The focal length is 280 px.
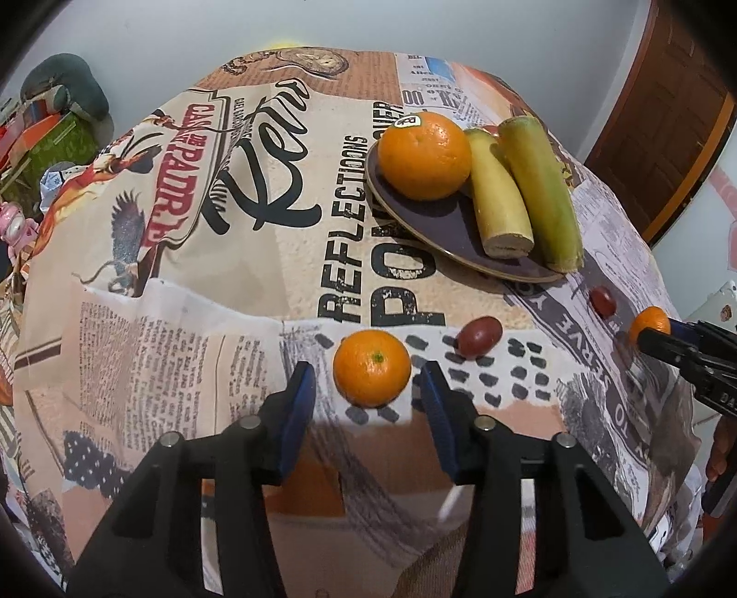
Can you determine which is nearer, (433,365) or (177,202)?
(433,365)

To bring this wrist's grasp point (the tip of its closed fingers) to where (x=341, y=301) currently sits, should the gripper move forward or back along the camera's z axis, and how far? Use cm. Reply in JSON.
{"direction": "forward", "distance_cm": 2.4}

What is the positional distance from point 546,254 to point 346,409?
6.51 inches

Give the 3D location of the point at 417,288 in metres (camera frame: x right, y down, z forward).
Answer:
(0.028, -0.005, 0.166)

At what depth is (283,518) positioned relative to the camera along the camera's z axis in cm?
8.1

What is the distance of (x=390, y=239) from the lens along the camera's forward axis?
18.4cm

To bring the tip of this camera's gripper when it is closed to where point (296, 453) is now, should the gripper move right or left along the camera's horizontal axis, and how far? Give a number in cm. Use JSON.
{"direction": "left", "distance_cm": 2.4}

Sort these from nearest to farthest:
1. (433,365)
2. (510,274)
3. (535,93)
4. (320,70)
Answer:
(433,365) → (510,274) → (320,70) → (535,93)

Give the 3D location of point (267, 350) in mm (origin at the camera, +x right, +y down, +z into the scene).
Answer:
(-50, 27, 132)

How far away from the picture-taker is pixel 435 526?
9.0cm

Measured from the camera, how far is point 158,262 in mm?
126

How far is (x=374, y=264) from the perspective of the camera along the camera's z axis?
0.563ft

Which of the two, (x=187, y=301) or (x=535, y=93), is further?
(x=535, y=93)

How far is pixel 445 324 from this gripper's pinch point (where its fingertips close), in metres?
0.05

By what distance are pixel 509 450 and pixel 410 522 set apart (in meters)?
0.06

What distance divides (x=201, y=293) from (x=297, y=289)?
54mm

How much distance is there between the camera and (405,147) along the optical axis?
16.4cm

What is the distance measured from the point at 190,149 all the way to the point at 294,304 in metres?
0.20

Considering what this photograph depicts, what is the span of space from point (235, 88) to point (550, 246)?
42.1 cm

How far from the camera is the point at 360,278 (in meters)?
0.17

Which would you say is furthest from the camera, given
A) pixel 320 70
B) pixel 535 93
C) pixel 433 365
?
pixel 535 93

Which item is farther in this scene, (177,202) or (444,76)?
(444,76)

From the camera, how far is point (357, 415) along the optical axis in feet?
0.40

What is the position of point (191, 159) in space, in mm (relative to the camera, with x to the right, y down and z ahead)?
(-161, -124, 198)

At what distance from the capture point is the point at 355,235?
0.18m

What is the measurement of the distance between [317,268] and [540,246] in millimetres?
155

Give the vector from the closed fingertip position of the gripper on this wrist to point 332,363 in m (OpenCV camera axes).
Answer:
(-0.018, -0.002, 0.004)
